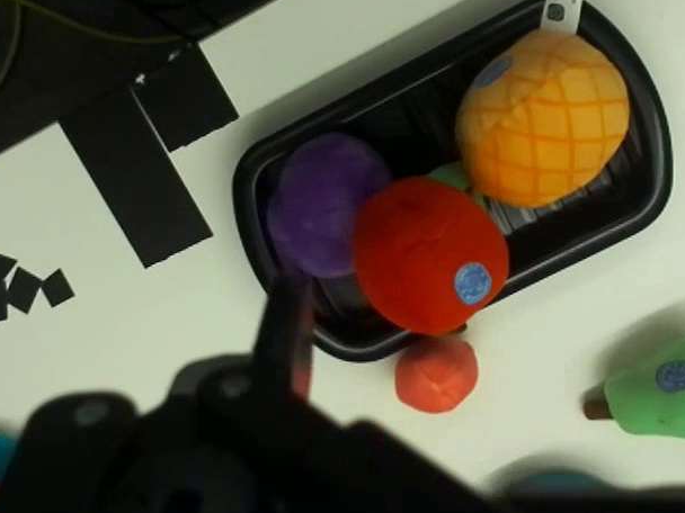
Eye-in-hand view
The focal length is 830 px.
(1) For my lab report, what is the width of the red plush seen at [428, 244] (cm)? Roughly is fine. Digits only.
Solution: 7
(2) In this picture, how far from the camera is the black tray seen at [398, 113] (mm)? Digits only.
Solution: 487
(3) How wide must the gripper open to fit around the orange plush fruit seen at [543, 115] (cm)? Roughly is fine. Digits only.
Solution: 9
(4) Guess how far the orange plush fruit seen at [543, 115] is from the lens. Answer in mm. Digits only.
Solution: 417
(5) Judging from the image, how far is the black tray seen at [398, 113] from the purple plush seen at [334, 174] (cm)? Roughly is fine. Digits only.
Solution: 6
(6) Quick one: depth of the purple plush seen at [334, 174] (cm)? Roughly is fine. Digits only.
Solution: 45
